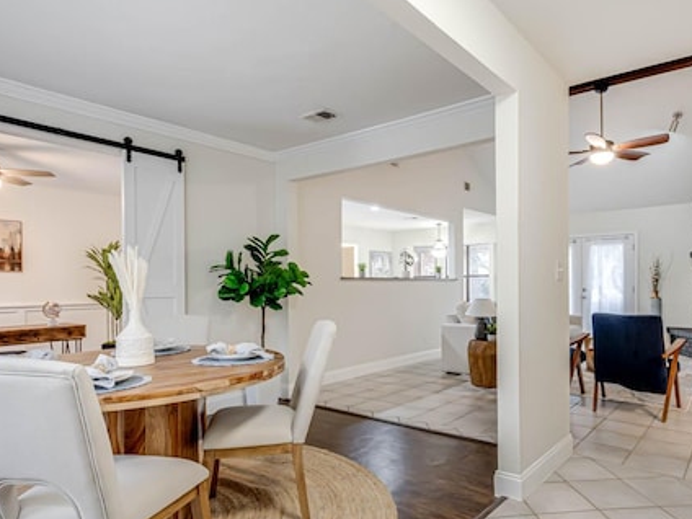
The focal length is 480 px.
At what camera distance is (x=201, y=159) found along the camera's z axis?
4621 millimetres

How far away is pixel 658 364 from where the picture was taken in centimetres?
340

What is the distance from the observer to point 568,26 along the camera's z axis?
237 centimetres

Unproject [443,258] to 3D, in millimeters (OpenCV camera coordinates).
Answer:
(1643, -9, 7767)

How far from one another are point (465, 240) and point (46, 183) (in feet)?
23.3

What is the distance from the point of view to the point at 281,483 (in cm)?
272

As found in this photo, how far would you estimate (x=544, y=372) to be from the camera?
8.57ft

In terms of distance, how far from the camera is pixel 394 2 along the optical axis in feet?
5.83

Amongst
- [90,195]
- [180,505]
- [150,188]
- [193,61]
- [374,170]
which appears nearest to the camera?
[180,505]

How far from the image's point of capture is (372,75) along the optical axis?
315 centimetres

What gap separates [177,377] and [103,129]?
2.77 m

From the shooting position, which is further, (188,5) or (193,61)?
(193,61)

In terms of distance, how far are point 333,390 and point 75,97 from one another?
10.7 ft

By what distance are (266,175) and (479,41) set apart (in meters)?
3.25

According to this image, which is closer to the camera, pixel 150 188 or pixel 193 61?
pixel 193 61

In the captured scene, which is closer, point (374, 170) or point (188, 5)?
point (188, 5)

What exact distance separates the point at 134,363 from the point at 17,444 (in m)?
0.91

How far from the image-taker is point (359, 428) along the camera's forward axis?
364 cm

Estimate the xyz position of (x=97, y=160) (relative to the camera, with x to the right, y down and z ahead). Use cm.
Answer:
(-252, -101, 540)

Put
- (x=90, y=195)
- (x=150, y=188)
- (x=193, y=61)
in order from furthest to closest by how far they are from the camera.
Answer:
1. (x=90, y=195)
2. (x=150, y=188)
3. (x=193, y=61)

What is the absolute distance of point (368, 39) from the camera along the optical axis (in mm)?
2711

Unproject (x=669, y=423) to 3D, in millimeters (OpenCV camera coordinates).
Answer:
(2527, 1279, 3341)

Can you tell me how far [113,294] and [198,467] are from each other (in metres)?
3.14
